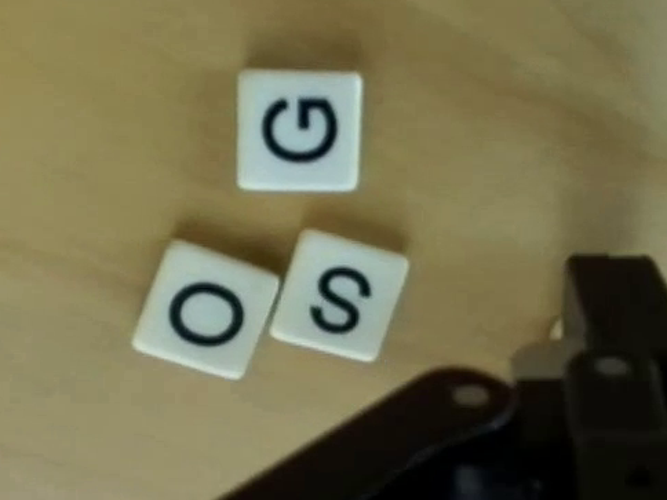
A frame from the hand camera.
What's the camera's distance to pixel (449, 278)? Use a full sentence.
The picture puts pixel (449, 278) at a depth of 17.0 centimetres.

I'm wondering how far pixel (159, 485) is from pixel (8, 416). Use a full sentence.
The straight-line distance between pixel (8, 416) and pixel (159, 485) is 2.7 centimetres.

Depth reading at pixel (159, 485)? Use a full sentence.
The estimated depth of pixel (159, 485) from the camera is 17.7 centimetres.

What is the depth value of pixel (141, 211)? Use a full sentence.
The picture puts pixel (141, 211) at a depth of 16.2 centimetres.

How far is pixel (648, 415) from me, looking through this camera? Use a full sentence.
Pixel (648, 415) has a depth from the camera of 11.4 centimetres.

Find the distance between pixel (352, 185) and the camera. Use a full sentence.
Relative to the camera, pixel (352, 185) sits at a depth of 15.9 centimetres.

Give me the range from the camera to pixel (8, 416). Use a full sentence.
Along the camera's viewing axis, pixel (8, 416) is 17.1 centimetres out.

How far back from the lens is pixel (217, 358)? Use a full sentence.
The range from the camera to pixel (217, 358) is 16.5 centimetres.

